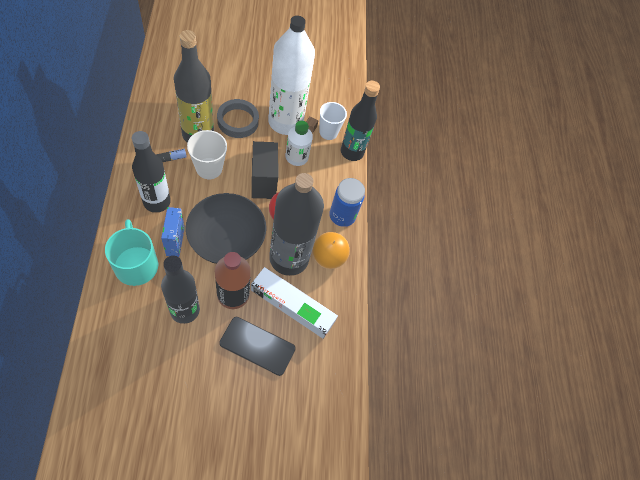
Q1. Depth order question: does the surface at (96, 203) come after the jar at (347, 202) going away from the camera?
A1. Yes.

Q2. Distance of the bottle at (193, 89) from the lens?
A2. 1.12 metres.

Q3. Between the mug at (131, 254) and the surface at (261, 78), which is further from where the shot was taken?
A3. The surface at (261, 78).

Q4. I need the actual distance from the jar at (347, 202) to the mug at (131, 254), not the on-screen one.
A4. 0.47 metres.

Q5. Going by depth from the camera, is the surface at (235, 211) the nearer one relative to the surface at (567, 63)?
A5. Yes.

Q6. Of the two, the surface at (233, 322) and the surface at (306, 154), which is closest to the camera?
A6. The surface at (233, 322).

